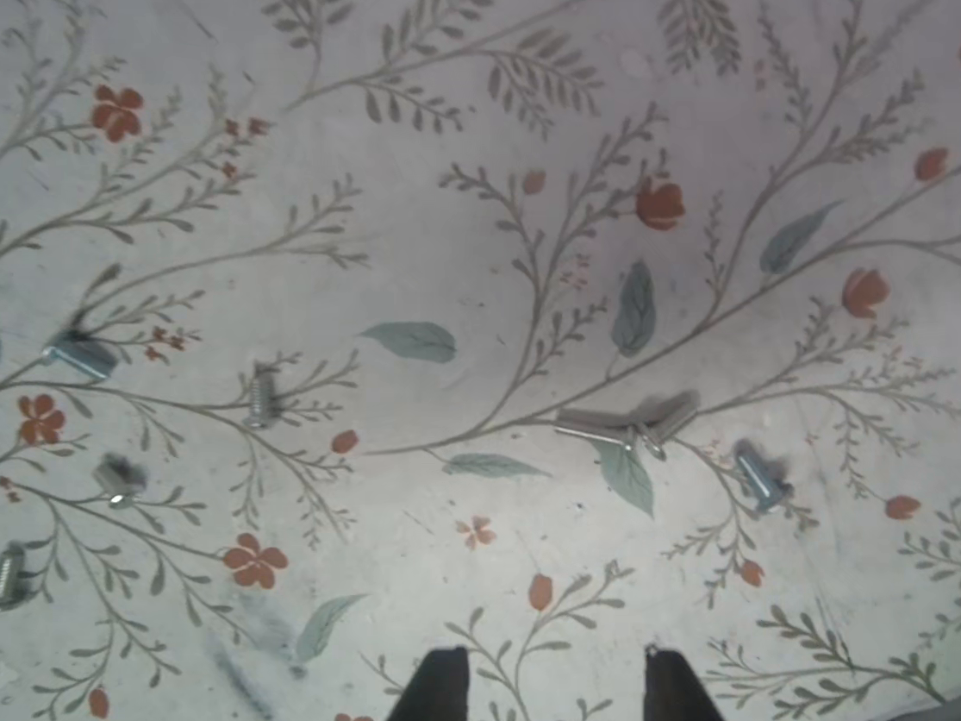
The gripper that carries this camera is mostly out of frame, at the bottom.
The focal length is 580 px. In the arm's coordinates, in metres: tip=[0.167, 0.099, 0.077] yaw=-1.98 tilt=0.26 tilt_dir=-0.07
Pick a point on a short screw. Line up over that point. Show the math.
Short screw: at (4, 595)
Spot straight below the gripper: (578, 489)
Error right in the picture ≈ -0.176 m
Error up in the picture ≈ -0.036 m
Picture right, in the arm's axes = (cos(yaw), sin(yaw)) = (cos(-1.98), sin(-1.98)) = (-0.398, -0.917)
Picture up, in the arm's axes = (-sin(yaw), cos(yaw)) = (0.917, -0.398)
Move = error right * picture right + error up * picture up = -0.176 * (-0.398, -0.917) + (-0.036) * (0.917, -0.398) = (0.037, 0.176) m
Target = tip + move = (0.167, 0.099) + (0.037, 0.176) = (0.204, 0.275) m
Length of the move = sqrt(0.037^2 + 0.176^2) = 0.180 m
Lined up to begin with (within 0.02 m)? 0.180 >= 0.02, so no
